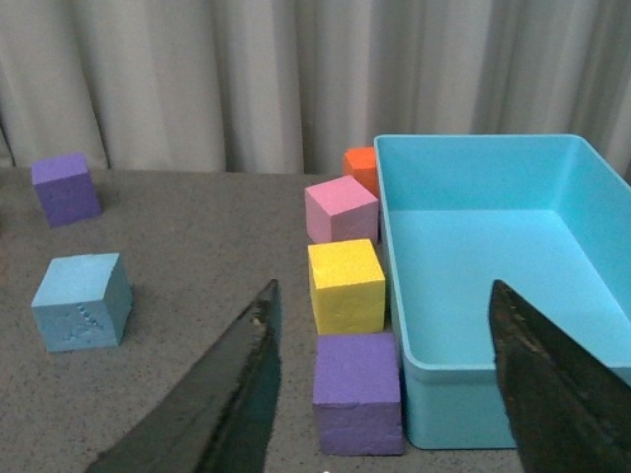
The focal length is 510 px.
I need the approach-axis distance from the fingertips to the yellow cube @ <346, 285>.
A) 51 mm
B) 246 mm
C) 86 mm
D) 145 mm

B) 246 mm

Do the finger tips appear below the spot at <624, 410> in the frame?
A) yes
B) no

B) no

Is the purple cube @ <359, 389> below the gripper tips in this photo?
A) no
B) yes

B) yes

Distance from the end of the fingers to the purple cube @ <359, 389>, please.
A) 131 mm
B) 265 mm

B) 265 mm

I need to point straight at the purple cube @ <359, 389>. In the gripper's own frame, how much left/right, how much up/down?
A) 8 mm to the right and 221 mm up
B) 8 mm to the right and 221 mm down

B) 8 mm to the right and 221 mm down

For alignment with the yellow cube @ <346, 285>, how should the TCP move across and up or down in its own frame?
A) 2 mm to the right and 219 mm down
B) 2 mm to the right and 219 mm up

A) 2 mm to the right and 219 mm down

